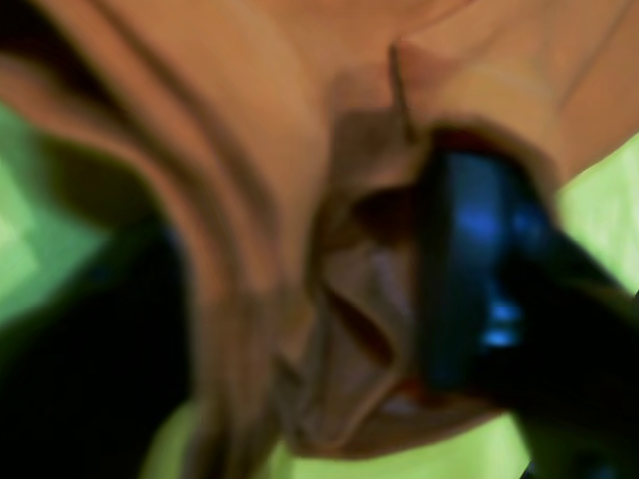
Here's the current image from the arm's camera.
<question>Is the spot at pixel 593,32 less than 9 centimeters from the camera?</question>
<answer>no</answer>
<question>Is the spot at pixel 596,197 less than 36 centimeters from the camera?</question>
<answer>yes</answer>
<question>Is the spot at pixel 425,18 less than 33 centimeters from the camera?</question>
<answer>yes</answer>
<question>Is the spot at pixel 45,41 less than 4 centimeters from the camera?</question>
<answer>no</answer>
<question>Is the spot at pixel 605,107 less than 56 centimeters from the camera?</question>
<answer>yes</answer>
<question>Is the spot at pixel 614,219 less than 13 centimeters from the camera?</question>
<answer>no</answer>
